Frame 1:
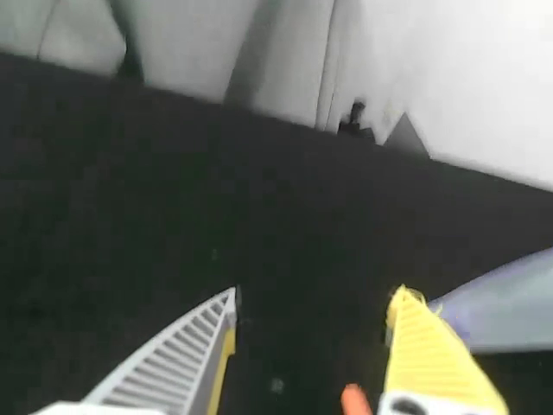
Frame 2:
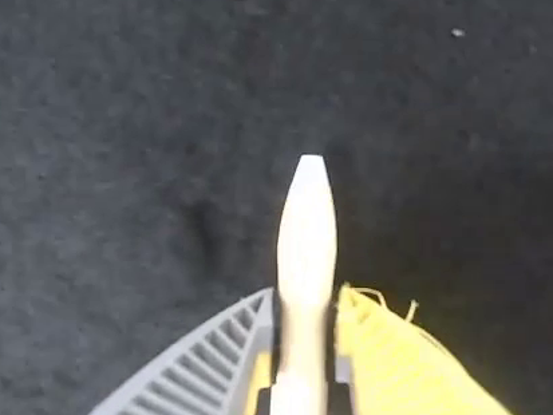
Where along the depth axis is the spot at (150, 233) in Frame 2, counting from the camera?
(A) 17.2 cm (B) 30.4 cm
A
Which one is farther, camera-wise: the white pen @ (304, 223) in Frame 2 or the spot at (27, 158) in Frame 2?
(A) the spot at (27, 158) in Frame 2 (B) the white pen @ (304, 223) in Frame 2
A
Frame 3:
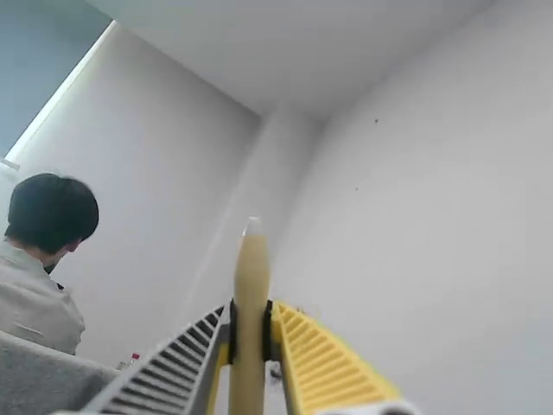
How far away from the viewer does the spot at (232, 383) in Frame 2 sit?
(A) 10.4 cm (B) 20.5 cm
A
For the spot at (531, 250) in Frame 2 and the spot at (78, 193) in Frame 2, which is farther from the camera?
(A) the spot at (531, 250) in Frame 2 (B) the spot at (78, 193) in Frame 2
B
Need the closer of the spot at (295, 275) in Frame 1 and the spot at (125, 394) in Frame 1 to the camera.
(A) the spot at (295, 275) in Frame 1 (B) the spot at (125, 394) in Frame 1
B
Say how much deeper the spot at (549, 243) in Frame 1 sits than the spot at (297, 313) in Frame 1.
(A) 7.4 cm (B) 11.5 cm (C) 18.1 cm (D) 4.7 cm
B
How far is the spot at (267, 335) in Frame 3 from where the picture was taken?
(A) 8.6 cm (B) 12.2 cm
B
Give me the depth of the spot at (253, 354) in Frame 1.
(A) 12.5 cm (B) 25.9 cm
B
